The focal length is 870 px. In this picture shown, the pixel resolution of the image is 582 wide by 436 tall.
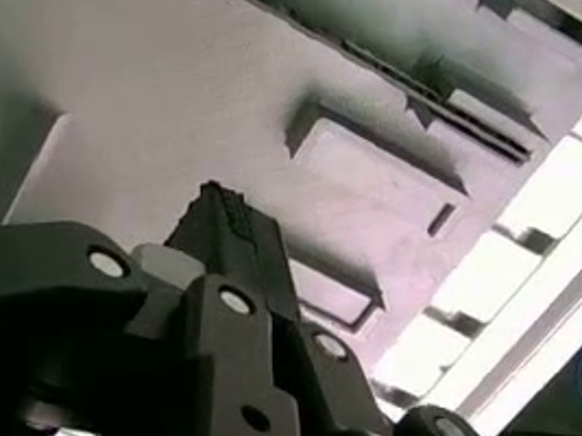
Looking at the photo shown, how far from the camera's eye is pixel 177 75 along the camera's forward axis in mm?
271

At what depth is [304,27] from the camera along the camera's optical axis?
0.853 feet

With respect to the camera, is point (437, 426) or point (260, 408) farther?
point (437, 426)

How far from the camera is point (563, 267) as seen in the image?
0.320 metres

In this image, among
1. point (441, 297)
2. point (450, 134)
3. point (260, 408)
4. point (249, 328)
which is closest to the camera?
point (260, 408)

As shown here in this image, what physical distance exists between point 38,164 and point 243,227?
5.34 inches

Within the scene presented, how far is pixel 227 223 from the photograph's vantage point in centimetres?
15.8

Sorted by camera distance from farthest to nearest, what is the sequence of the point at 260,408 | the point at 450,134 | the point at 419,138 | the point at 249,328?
the point at 419,138
the point at 450,134
the point at 249,328
the point at 260,408

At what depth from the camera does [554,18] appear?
0.836 feet

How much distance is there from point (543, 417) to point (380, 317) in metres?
1.149

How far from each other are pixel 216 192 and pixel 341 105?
11.9 centimetres

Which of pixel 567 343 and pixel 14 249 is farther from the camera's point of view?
pixel 567 343

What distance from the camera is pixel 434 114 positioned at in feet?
0.860

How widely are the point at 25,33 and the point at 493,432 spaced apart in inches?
9.15

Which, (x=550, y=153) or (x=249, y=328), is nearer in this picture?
(x=249, y=328)

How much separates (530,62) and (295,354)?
0.179 m

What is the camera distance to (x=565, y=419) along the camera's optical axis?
137.5cm

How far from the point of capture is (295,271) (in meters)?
0.294

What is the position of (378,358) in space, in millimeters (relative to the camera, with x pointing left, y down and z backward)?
(-32, 52, -325)

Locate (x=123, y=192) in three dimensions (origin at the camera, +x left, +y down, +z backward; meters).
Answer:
(0.056, -0.008, -0.286)

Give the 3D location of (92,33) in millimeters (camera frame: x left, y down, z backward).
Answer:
(61, -56, -264)

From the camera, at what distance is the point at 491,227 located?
31.0 centimetres

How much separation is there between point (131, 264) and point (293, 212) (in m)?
0.174
